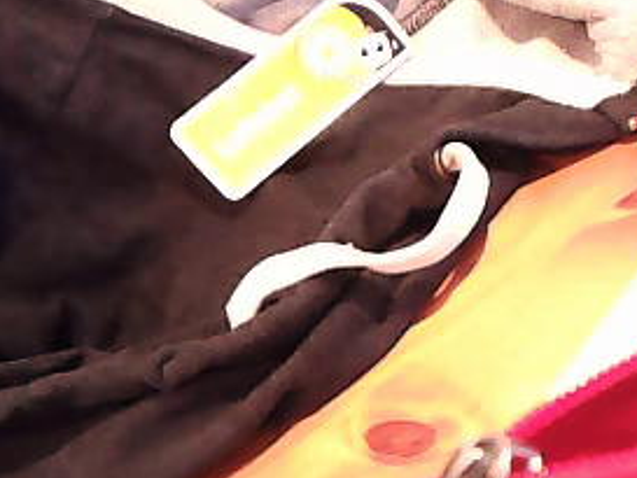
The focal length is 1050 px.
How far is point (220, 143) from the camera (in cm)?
39.5
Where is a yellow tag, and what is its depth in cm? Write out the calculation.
Pixel: (346, 45)
Edge pixels: (264, 57), (323, 126)
Size in pixels = √((323 − 264)² + (126 − 57)²) = 91 px
Actual size ≈ 3.4 cm
Depth = focal length × actual size / size in pixels = 1050 × 3.4 / 91 = 39.2 cm
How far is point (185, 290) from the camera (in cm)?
39.2
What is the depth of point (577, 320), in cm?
33.2
